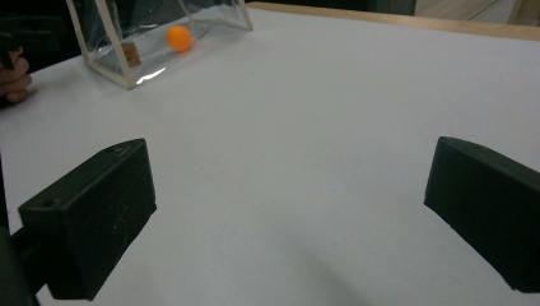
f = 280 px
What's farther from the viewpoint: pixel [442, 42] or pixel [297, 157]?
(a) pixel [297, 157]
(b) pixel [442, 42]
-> b
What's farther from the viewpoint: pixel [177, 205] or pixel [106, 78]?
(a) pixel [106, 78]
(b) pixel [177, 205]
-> a
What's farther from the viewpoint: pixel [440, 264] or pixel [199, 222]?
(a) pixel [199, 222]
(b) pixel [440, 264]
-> a
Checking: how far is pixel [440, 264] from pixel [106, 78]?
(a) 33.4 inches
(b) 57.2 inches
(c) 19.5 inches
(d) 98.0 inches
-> c
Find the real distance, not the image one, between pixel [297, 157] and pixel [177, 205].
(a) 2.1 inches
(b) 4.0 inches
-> b
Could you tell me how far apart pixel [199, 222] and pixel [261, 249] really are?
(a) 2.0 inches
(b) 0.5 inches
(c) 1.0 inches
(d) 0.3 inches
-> a
